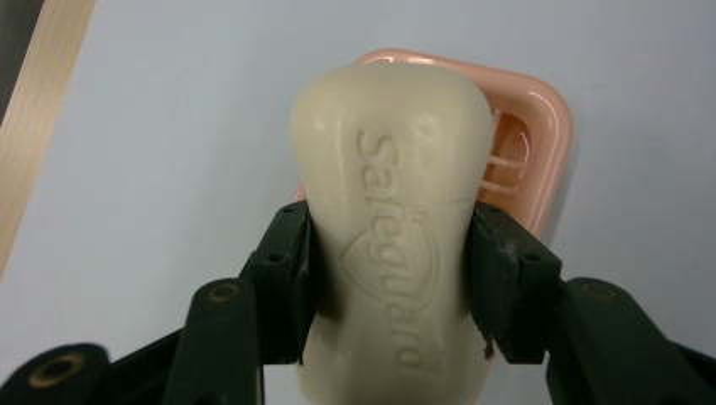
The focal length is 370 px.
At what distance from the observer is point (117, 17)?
236 mm

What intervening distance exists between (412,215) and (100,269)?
21.6 cm

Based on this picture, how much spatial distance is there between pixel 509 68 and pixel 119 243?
0.748 feet

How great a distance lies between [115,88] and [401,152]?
0.752 ft

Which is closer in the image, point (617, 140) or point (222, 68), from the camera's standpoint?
point (617, 140)

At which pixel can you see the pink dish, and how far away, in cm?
(541, 144), 12.1 cm

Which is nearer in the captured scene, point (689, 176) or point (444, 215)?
point (444, 215)

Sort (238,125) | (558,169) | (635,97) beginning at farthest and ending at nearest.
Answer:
(238,125)
(635,97)
(558,169)

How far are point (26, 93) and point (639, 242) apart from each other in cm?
36.9

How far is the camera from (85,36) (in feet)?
0.800

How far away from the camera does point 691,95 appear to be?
13.7cm

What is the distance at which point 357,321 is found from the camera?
8.2 centimetres

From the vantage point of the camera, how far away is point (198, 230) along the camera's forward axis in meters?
0.197

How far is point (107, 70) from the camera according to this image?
23.3 centimetres

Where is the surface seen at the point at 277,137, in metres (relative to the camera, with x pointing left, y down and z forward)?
(0.041, -0.034, 0.189)

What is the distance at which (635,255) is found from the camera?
0.449 feet

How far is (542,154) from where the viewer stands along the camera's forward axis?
119mm

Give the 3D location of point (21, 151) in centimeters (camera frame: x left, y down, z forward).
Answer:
(23.1, -3.6, 24.9)
